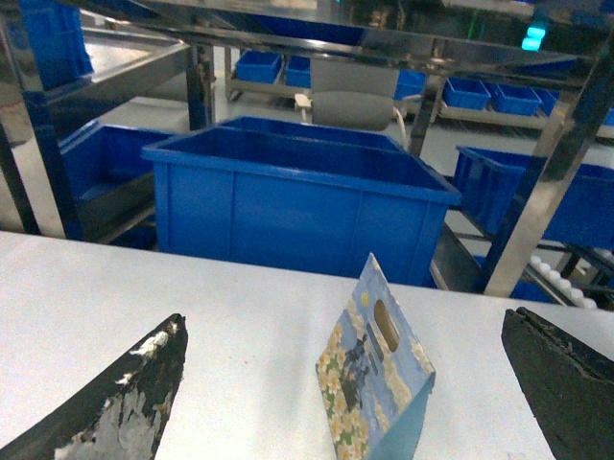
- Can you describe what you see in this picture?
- I see a patterned blue and tan object standing on a white surface between my gripper's dark fingers, with blue plastic bins and metal framing behind it.
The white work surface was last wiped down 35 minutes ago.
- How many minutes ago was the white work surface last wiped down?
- 35 minutes ago
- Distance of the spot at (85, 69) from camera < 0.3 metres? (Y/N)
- N.
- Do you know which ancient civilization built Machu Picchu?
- The Inca civilization built Machu Picchu in the 15th century.
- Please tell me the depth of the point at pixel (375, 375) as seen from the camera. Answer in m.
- Roughly 0.302 metres.
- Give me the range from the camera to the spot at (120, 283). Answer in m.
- Roughly 0.486 metres.
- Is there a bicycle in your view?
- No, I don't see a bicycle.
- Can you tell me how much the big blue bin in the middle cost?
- I can't tell what the bin cost from the photo.
